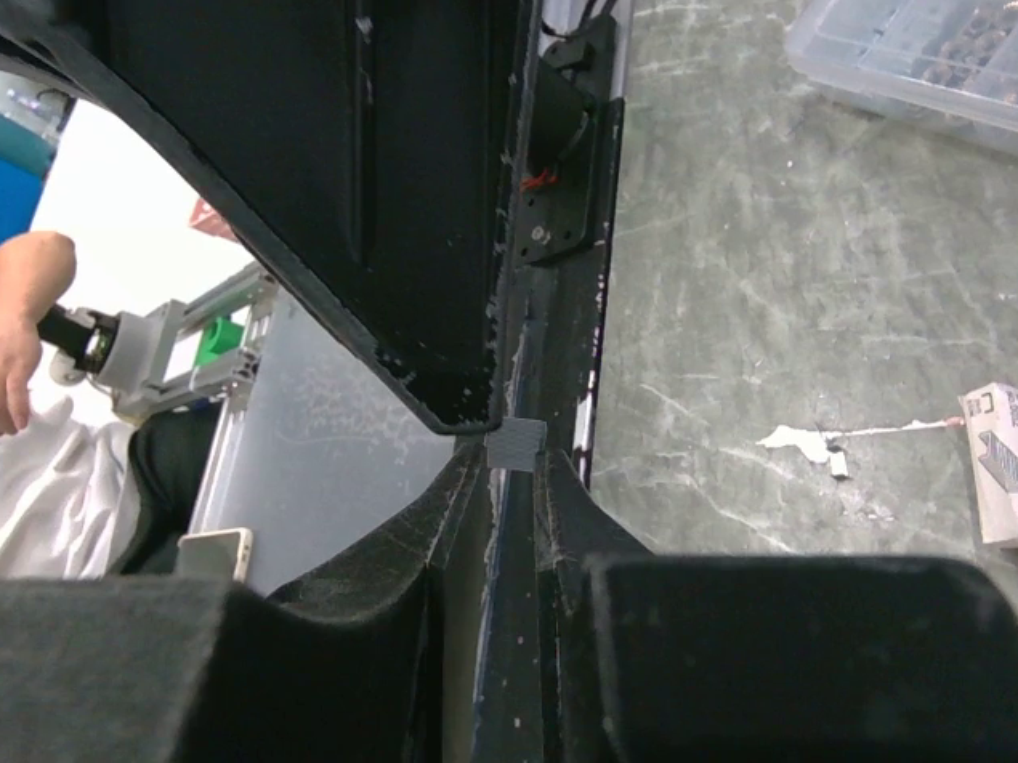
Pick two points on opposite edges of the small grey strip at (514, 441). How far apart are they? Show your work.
True size ~ 1.2 cm
Opposite edges: (512, 471), (516, 418)
Size in the image = sqrt((516 - 512)**2 + (471 - 418)**2) = 53 px
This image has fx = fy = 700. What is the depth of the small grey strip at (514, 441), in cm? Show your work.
Distance = focal length * true size / size in the image = 700 * 1.2 / 53 = 15.8 cm
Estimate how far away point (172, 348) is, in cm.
99.0
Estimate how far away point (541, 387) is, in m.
0.441
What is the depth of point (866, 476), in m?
0.287
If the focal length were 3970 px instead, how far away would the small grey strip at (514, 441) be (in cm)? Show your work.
Distance = focal length * true size / size in the image = 3970 * 1.2 / 53 = 89.9 cm
